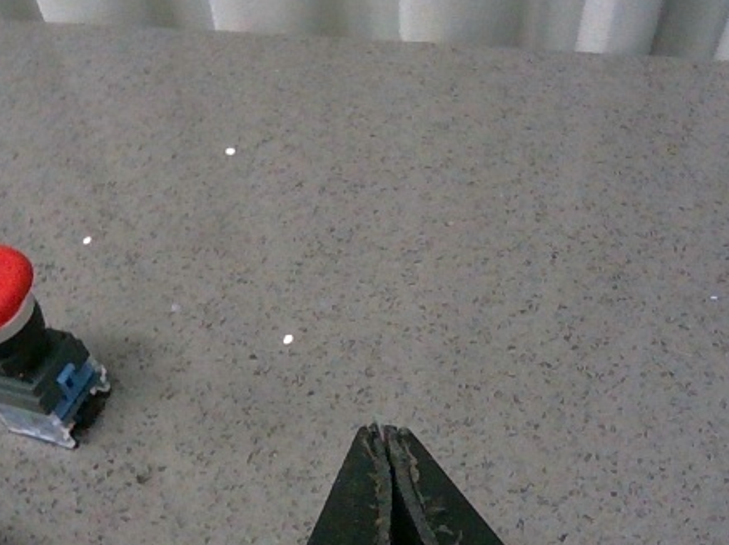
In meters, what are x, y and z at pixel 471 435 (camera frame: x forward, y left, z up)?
(0.240, -0.038, -0.059)

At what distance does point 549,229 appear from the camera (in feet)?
1.028

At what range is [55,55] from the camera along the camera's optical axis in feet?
1.519

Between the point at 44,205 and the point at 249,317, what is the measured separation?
5.85 inches

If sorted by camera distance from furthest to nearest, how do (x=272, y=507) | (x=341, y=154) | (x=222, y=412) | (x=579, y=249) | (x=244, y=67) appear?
(x=244, y=67)
(x=341, y=154)
(x=579, y=249)
(x=222, y=412)
(x=272, y=507)

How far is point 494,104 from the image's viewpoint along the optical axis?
388mm

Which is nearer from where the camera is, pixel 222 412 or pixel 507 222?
pixel 222 412

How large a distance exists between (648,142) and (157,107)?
0.920 ft

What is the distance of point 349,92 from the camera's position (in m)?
0.404

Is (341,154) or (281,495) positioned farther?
(341,154)

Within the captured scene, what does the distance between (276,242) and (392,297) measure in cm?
6.6

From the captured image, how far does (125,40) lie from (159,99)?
0.308ft

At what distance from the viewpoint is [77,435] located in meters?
0.245

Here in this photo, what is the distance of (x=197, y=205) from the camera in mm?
338

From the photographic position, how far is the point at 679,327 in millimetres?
271

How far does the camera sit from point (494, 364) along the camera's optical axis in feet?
0.859

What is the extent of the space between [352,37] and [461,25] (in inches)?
2.82

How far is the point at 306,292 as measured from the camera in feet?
0.959

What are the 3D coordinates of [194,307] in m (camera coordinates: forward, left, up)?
(0.289, 0.076, -0.016)

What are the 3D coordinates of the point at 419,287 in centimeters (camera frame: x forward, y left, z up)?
(29.2, -2.3, -0.7)

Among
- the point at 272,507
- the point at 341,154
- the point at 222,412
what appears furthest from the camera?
the point at 341,154

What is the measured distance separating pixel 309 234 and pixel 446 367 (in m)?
0.099

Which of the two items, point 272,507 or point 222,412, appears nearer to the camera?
point 272,507
